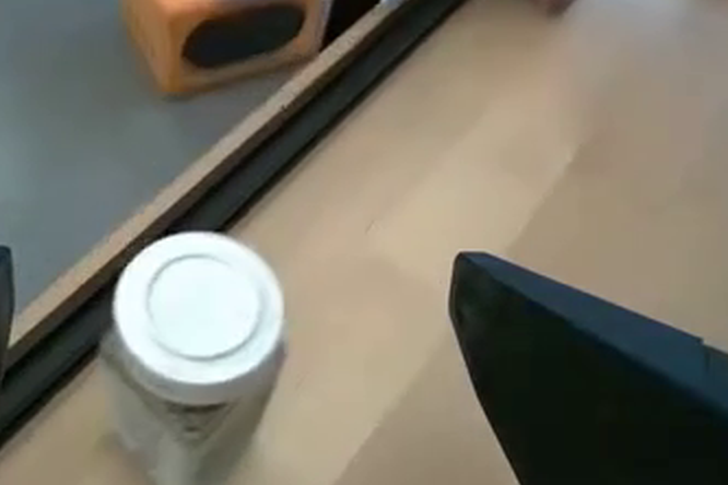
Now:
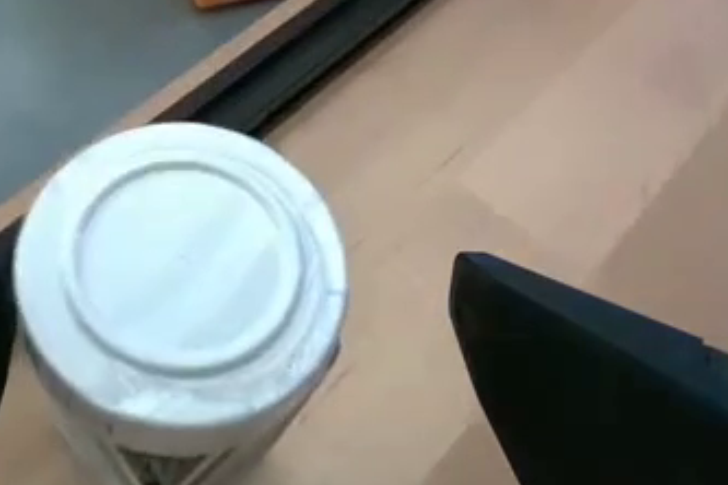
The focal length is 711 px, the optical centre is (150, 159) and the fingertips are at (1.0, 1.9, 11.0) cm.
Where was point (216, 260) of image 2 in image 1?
[216, 303]
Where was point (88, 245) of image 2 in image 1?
[151, 300]
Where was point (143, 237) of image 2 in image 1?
[179, 294]
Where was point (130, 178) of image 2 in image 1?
[169, 265]
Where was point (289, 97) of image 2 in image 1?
[249, 197]
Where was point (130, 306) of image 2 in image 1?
[175, 329]
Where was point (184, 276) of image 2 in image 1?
[200, 312]
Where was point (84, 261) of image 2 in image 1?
[150, 308]
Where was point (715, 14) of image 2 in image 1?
[548, 115]
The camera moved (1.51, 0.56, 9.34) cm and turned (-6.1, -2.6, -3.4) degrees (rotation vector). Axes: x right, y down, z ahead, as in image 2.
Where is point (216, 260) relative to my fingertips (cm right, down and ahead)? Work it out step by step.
In image 1: (216, 303)
Lens distortion: small
Corrected for the turn = (216, 303) rotated by (6.1, 2.6, 3.4) degrees = (241, 231)
Disparity in y = 231 − 260 = -29 px
Pixels from centre = 231 − 159 = 72 px
Depth = (focal length × move down − pixels from centre × move ahead) ÷ disparity = (711 × 0.56 − 72 × 9.34) ÷ (-29) = (398.16 − 672.48) ÷ (-29) = -274.32 ÷ (-29) = 9.5 cm
Right of the camera = (x − centre x) × depth ÷ focal length = (216 − 150) × 9.5 ÷ 711 = 0.9 cm
Down from the camera = (y − centre y) × depth ÷ focal length = (260 − 159) × 9.5 ÷ 711 = 1.3 cm
From the fingertips = (right, down, depth) − fingertips = (0.9, 1.3, 9.5) − (1.0, 1.9, 11.0) = (-0.1, -0.6, -1.5) cm
Between the fingers? maybe
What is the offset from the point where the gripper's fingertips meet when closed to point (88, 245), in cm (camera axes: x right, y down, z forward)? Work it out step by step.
In image 1: (151, 300)
Lens distortion: small
Corrected for the turn = (151, 300) rotated by (6.1, 2.6, 3.4) degrees = (177, 224)
Disparity in x = 177 − 88 = 89 px
Pixels from centre = 177 − 150 = 27 px
Depth = (focal length × move right − pixels from centre × move ahead) ÷ disparity = (711 × 1.51 − 27 × 9.34) ÷ 89 = (1073.61 − 252.18) ÷ 89 = 821.43 ÷ 89 = 9.2 cm
Right of the camera = (x − centre x) × depth ÷ focal length = (88 − 150) × 9.2 ÷ 711 = -0.8 cm
Down from the camera = (y − centre y) × depth ÷ focal length = (245 − 159) × 9.2 ÷ 711 = 1.1 cm
From the fingertips = (right, down, depth) − fingertips = (-0.8, 1.1, 9.2) − (1.0, 1.9, 11.0) = (-1.8, -0.8, -1.8) cm
Between the fingers? maybe
